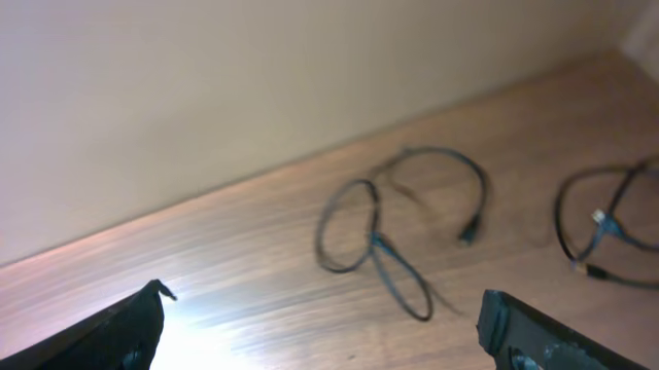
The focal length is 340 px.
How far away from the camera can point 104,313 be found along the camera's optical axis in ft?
0.24

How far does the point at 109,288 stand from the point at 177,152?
277mm

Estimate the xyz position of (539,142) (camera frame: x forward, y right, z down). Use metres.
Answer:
(0.486, 0.312, -0.062)

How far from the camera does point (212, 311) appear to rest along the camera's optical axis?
50.2 centimetres

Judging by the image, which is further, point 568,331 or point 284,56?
point 284,56

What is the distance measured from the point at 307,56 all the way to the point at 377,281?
0.31 m

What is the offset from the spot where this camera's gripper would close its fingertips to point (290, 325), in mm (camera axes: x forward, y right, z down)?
(368, -49, 161)

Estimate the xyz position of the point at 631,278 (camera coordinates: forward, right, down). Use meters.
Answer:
(0.384, 0.355, 0.109)

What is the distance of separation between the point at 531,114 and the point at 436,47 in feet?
0.63

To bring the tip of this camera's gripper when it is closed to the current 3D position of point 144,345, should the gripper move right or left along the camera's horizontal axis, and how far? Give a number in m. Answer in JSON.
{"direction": "left", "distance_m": 0.047}

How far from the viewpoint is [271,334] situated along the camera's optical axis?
463mm

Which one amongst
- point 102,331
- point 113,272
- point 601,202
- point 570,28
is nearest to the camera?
point 102,331

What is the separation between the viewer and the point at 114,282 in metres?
0.57

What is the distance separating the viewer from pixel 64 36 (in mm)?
332

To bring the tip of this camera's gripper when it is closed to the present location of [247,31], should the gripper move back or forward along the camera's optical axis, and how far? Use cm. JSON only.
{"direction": "forward", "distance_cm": 27.8}

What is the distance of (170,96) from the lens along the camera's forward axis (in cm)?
42.1

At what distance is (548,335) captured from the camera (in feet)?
0.23

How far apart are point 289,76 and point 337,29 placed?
0.281 feet

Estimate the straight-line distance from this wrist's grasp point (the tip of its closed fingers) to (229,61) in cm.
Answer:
37.3

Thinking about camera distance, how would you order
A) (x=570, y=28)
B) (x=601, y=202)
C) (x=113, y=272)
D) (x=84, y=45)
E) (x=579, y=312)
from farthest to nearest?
(x=113, y=272), (x=570, y=28), (x=601, y=202), (x=579, y=312), (x=84, y=45)

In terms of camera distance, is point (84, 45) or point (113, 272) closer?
point (84, 45)

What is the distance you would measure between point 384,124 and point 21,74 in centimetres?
47.4

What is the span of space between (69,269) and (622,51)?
1.01m

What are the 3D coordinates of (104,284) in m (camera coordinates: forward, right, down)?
(0.578, -0.387, 0.175)

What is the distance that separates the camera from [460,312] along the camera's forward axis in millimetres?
414

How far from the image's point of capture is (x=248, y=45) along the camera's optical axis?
1.270 feet
